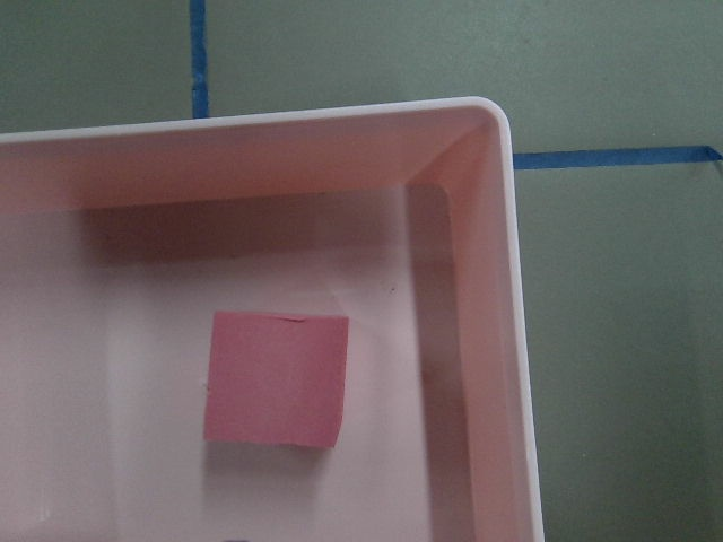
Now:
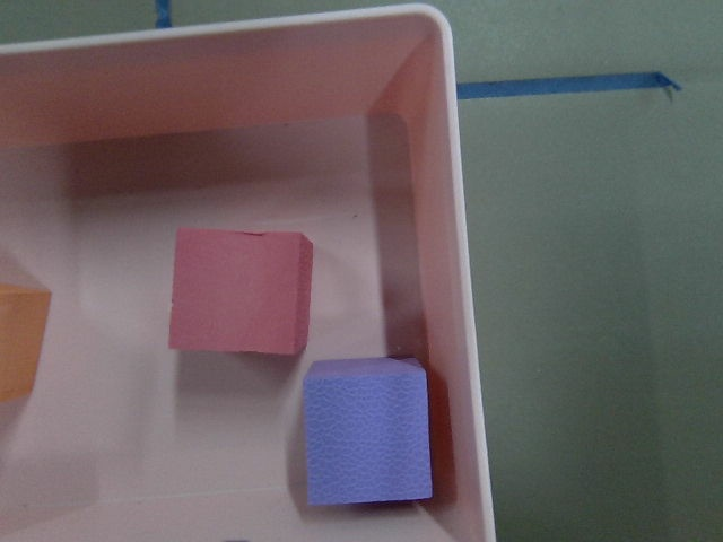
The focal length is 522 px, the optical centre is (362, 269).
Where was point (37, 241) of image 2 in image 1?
[64, 310]
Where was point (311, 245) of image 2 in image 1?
[349, 325]
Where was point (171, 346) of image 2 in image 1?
[206, 436]
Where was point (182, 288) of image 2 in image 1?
[218, 376]
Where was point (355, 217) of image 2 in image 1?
[392, 291]
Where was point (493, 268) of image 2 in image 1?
[536, 346]
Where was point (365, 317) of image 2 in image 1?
[402, 397]
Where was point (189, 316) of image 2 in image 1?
[224, 406]
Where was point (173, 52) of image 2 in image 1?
[218, 137]
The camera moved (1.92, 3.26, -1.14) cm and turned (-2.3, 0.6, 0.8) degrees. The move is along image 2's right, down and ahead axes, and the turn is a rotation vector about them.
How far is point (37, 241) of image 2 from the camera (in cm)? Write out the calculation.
Same point in image 1: (64, 310)
Lens distortion: small
With the camera's turn undone = (64, 310) rotated by (2.3, -0.6, -0.8) degrees = (58, 293)
Disparity in y = 293 − 241 = 52 px
Pixels from centre = 293 − 269 = 24 px
Depth = (focal length × move down − pixels from centre × move ahead) / disparity = (522 × 3.26 − 24 × (-1.14)) / 52 = (1701.72 − (-27.36)) / 52 = 1729.08 / 52 = 33.3 cm
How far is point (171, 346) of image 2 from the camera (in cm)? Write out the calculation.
Same point in image 1: (206, 436)
Lens distortion: small
With the camera's turn undone = (206, 436) rotated by (2.3, -0.6, -0.8) degrees = (204, 416)
Disparity in y = 416 − 346 = 70 px
Pixels from centre = 416 − 269 = 147 px
Depth = (focal length × move down − pixels from centre × move ahead) / disparity = (522 × 3.26 − 147 × (-1.14)) / 70 = (1701.72 − (-167.58)) / 70 = 1869.3 / 70 = 26.7 cm
